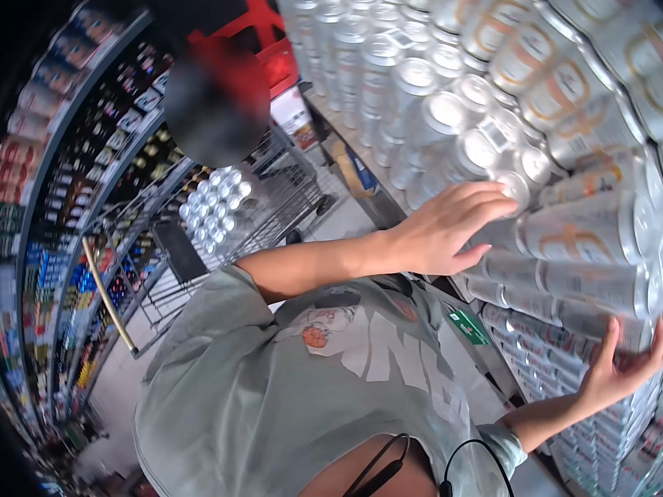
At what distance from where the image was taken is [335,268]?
0.309 metres

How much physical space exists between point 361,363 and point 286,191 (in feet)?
3.192

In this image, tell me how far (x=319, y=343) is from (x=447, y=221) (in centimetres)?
18.2

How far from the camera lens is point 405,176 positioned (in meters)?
0.502

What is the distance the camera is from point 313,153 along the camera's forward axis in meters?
1.386

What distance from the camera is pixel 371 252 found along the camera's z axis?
0.297 metres

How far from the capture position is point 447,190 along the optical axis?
270mm

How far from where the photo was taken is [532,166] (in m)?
0.248

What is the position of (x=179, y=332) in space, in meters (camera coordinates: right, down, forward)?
(-0.150, 0.079, 0.206)

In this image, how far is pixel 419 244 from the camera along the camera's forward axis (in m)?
0.267

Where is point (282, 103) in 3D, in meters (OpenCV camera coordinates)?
(-0.256, -0.708, 1.085)

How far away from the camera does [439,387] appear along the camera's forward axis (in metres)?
0.239

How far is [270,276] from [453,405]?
28.0 cm

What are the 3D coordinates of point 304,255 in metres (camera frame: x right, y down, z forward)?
(-0.034, 0.009, 0.312)

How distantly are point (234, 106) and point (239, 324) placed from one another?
1134mm

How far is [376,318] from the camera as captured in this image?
0.316 meters

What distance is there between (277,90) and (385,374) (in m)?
1.344

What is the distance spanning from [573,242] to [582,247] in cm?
1.3
